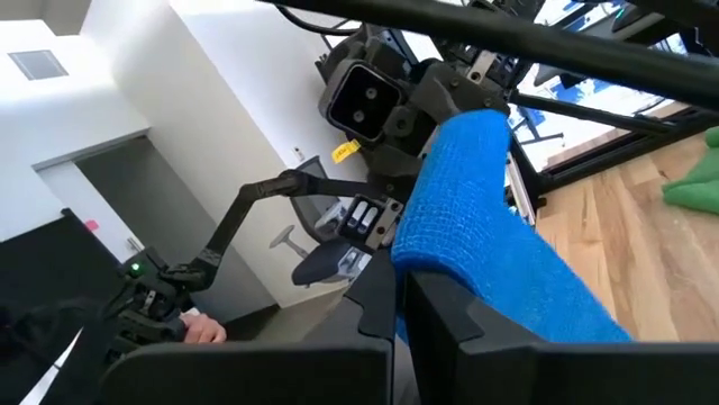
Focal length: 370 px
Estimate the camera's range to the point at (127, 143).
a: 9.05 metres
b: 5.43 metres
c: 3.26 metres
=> c
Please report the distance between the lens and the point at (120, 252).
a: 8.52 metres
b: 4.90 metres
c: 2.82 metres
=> c
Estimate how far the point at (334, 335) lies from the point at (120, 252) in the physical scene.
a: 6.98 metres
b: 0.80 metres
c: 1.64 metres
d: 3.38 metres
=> d
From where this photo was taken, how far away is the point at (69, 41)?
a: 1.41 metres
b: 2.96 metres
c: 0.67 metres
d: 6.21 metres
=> b
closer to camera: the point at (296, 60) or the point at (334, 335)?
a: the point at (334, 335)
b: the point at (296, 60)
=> a
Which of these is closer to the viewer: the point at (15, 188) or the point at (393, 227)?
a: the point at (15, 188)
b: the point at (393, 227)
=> b
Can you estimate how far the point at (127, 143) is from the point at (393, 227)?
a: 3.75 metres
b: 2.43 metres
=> a
